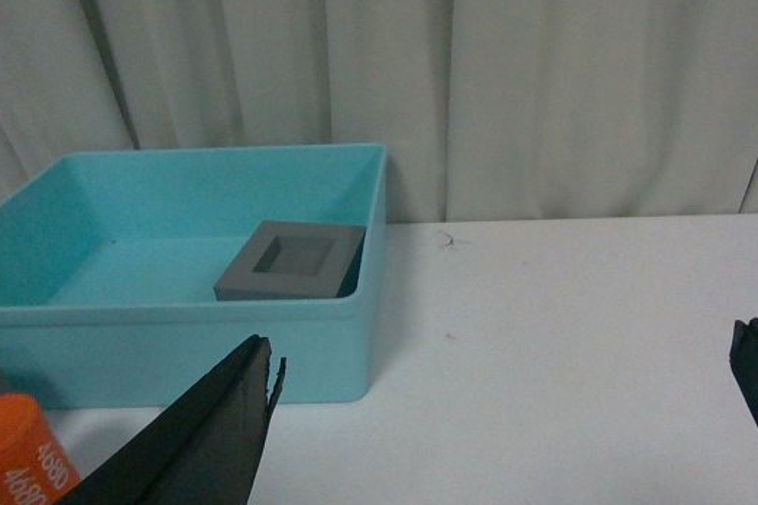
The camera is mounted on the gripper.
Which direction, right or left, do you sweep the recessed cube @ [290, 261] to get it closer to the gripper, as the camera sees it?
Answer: right
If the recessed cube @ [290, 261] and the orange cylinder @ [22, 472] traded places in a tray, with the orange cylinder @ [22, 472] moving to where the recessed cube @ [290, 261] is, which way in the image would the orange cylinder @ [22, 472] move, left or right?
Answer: right
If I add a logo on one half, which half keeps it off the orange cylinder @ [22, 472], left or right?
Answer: right
